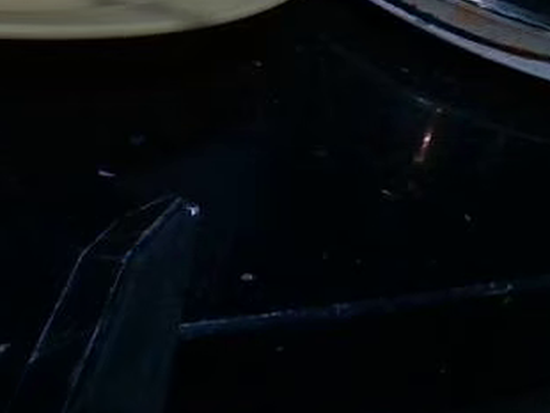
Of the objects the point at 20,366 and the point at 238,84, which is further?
the point at 238,84

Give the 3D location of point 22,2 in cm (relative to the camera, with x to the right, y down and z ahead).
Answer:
(-6.2, -5.1, 18.2)

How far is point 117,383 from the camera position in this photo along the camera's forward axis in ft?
0.26

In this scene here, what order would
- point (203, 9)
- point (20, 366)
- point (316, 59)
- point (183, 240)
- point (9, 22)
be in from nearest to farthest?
point (20, 366)
point (183, 240)
point (9, 22)
point (203, 9)
point (316, 59)

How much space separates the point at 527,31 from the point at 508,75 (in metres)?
0.02

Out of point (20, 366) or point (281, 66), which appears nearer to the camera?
point (20, 366)

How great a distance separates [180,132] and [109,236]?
0.291 ft

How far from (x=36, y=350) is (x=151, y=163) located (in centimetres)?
9.2

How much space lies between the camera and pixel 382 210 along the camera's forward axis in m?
0.17

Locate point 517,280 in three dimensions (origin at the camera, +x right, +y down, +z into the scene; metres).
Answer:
(0.051, 0.015, 0.149)

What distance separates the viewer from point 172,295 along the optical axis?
9.7cm

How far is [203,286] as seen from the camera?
138 millimetres

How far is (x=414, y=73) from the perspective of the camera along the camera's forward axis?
0.23 meters

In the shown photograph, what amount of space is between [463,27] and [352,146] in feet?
0.27

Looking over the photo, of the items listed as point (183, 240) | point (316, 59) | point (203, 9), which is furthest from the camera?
point (316, 59)

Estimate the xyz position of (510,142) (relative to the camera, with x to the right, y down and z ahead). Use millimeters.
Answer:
(70, -20, 210)

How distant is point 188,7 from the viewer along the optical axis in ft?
0.61

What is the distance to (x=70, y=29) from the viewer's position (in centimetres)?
15.2

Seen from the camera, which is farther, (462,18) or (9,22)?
(462,18)

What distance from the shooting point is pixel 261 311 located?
0.14m

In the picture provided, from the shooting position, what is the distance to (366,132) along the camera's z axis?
0.635ft

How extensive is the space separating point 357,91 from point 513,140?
4.9cm

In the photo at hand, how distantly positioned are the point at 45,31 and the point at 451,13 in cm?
14.8
